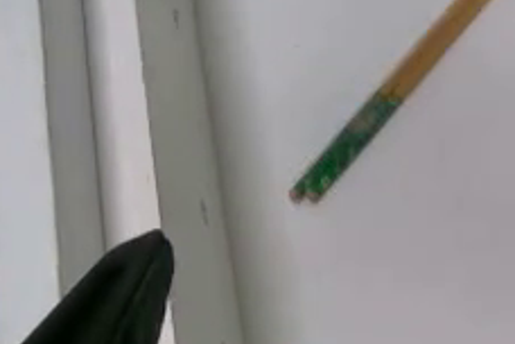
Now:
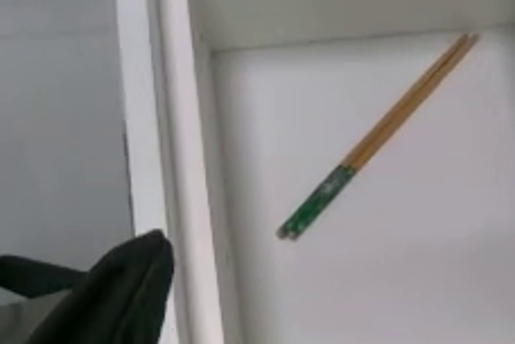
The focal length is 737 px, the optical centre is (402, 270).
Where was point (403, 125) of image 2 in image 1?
[464, 32]
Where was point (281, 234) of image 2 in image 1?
[295, 195]
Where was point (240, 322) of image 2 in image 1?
[239, 325]
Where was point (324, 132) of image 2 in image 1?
[351, 50]
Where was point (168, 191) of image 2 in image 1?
[64, 62]
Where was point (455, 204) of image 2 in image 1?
out of view
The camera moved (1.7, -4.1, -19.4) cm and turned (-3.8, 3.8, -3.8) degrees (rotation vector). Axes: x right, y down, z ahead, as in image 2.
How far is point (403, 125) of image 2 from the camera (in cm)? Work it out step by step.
Match in image 1: (464, 32)
Lens distortion: small
Corrected for the turn = (464, 32) rotated by (3.8, -3.8, 3.8) degrees = (433, -19)
Shift in y = -19 - 125 = -144 px
Pixels from centre = -19 - 270 = -289 px
Depth = (focal length * move down - pixels from centre * move ahead) / shift = (737 * (-4.1) - (-289) * (-19.4)) / (-144) = (-3021.7 - 5606.6) / (-144) = -8628.3 / (-144) = 59.9 cm
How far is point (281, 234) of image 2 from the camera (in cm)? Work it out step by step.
Match in image 1: (295, 195)
Lens distortion: small
Corrected for the turn = (295, 195) rotated by (3.8, -3.8, 3.8) degrees = (250, 135)
Shift in y = 135 - 234 = -99 px
Pixels from centre = 135 - 270 = -135 px
Depth = (focal length * move down - pixels from centre * move ahead) / shift = (737 * (-4.1) - (-135) * (-19.4)) / (-99) = (-3021.7 - 2619) / (-99) = -5640.7 / (-99) = 57.0 cm
